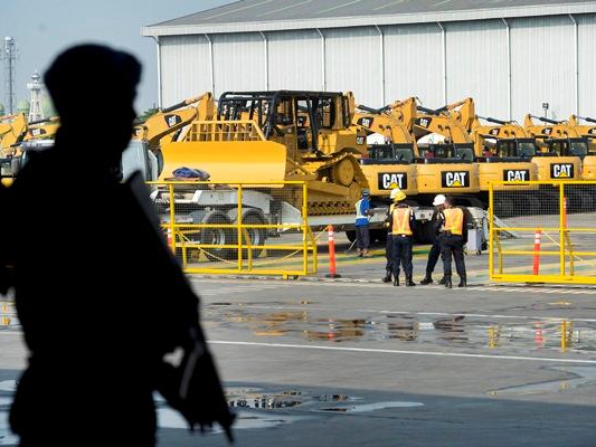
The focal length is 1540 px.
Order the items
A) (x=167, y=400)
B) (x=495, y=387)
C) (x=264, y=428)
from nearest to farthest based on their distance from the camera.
(x=167, y=400), (x=264, y=428), (x=495, y=387)

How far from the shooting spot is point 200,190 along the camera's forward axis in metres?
31.5

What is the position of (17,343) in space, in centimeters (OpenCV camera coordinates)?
(-329, 141, 1800)

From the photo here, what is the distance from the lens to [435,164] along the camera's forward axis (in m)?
43.0

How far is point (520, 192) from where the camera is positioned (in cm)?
4873

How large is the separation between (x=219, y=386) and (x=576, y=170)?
2001 inches

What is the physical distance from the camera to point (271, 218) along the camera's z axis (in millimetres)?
31281

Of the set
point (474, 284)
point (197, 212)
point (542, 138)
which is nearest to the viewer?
point (474, 284)

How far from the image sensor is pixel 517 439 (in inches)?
424

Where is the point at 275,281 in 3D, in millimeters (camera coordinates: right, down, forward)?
(-400, 1031, 27531)

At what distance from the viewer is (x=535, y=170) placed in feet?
163

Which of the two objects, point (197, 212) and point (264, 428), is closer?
point (264, 428)

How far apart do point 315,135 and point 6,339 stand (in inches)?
730

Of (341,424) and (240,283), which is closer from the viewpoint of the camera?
(341,424)

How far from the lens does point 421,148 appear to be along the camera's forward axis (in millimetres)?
59005

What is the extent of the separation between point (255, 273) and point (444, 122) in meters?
34.0

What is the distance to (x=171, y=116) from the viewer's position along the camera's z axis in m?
47.9

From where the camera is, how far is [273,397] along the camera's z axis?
1311cm

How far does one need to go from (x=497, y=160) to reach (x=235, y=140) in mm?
17408

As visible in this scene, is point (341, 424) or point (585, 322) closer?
point (341, 424)

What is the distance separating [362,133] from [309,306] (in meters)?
24.5

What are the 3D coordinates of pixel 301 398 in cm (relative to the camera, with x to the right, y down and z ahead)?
(3, 148, 1304)

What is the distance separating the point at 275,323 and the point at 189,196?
40.2ft
